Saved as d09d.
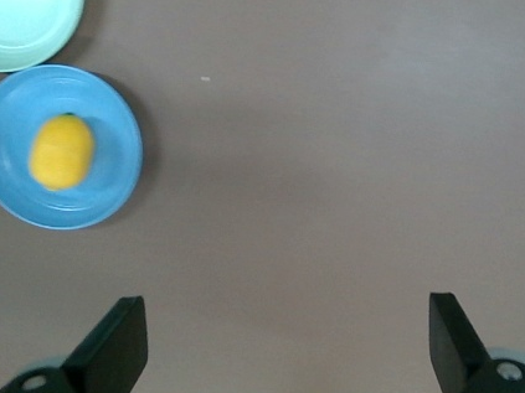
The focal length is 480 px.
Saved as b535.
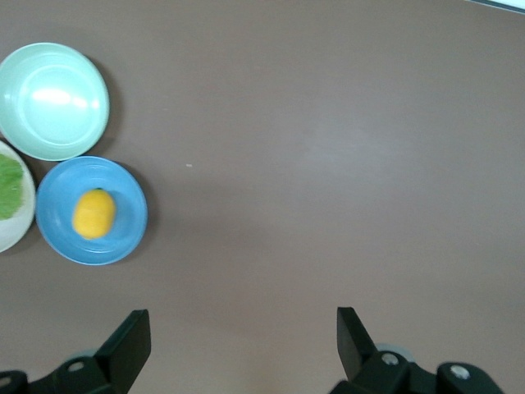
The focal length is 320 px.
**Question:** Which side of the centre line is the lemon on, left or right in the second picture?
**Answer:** left

